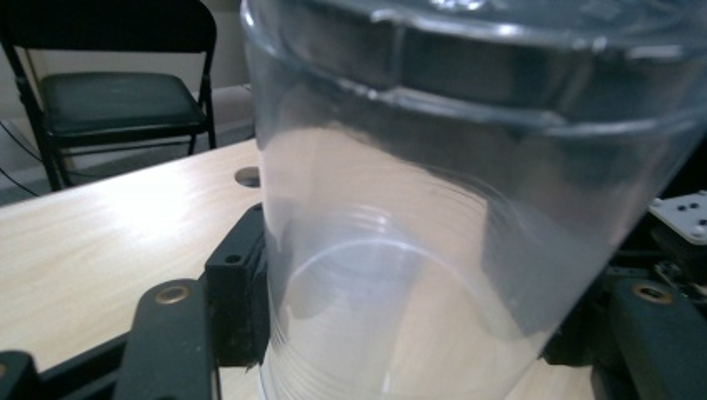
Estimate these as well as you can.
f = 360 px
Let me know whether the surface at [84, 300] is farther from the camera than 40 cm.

No

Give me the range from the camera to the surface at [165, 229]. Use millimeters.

373

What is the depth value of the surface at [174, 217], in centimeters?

38.8

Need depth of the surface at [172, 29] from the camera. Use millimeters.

916

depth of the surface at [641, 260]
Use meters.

0.278

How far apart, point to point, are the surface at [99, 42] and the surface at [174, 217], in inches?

28.7

